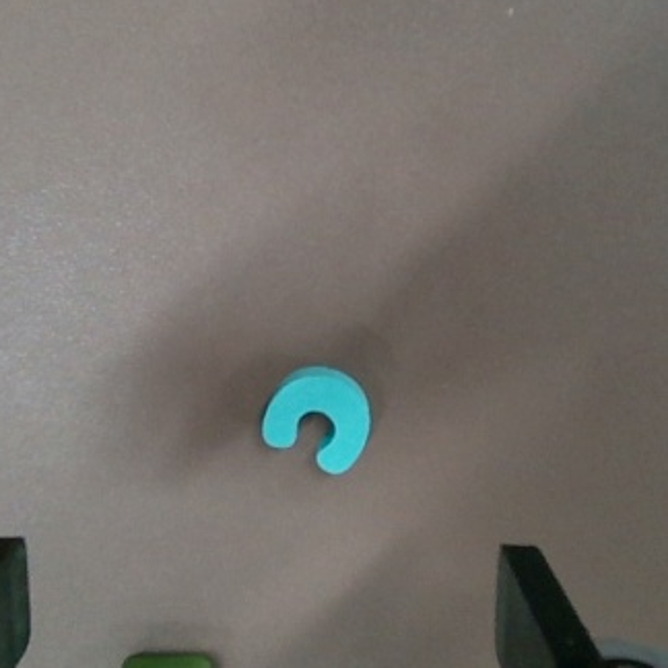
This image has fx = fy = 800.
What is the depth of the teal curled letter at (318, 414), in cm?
18.6
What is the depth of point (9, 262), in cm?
18.9
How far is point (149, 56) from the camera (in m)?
0.180
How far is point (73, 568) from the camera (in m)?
0.203
